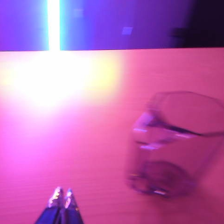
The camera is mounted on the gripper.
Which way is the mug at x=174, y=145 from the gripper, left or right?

Right

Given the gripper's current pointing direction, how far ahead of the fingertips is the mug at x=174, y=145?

8.6cm

